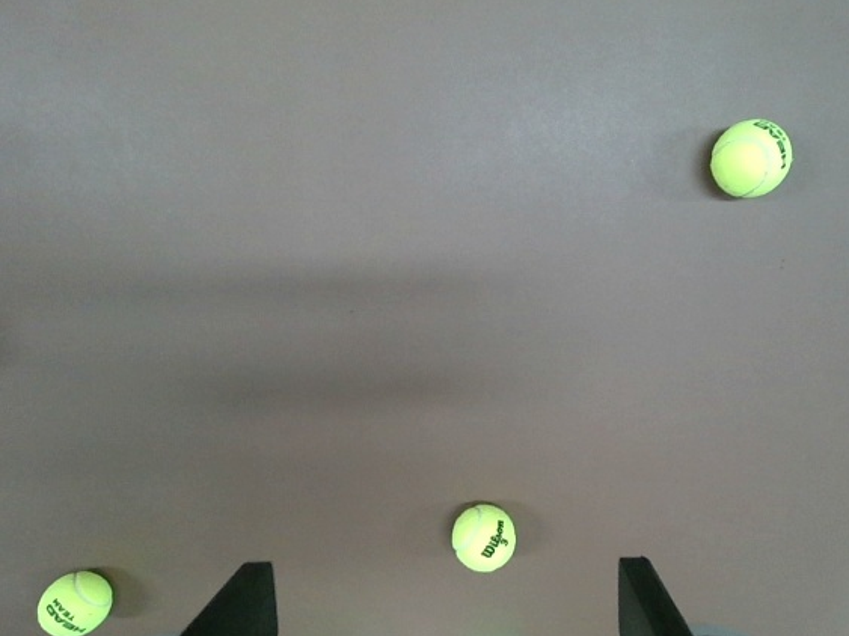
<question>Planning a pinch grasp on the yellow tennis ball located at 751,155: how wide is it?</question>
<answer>Around 6.6 cm.</answer>
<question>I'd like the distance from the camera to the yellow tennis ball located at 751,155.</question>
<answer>Around 49.8 cm.</answer>
